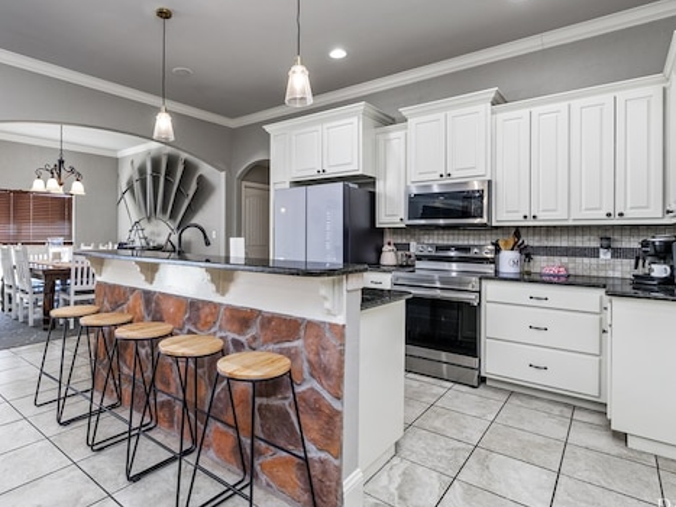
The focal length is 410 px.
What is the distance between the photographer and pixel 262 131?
5465 mm

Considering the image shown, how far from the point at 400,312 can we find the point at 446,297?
1.25 meters

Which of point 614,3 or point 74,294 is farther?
point 74,294

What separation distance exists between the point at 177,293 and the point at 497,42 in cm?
340

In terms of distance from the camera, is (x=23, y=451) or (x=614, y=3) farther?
(x=614, y=3)

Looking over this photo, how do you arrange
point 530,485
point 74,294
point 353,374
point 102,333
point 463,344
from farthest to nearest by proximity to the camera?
point 74,294 > point 463,344 > point 102,333 > point 530,485 > point 353,374

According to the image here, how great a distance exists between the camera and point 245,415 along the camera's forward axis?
6.89 ft

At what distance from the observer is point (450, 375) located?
11.7ft

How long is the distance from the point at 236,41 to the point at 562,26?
2.69 m

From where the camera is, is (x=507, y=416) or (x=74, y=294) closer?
(x=507, y=416)

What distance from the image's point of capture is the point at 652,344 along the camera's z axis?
252 centimetres

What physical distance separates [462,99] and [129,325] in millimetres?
3167

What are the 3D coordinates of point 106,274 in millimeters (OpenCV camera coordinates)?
(-1841, 166, 3041)

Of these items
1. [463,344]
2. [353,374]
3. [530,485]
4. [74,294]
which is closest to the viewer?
[353,374]

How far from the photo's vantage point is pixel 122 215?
7.87m

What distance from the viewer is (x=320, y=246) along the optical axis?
4.02 m

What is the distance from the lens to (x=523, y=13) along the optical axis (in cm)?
322

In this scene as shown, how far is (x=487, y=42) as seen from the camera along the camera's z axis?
368cm

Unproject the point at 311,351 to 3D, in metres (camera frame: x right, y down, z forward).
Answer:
(-0.13, 0.44, 1.87)

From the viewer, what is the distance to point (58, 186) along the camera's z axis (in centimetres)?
568

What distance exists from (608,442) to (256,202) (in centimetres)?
509

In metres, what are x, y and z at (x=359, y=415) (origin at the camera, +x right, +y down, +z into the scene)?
(0.09, 0.76, 1.99)

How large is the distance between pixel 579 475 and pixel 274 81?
4.13 meters
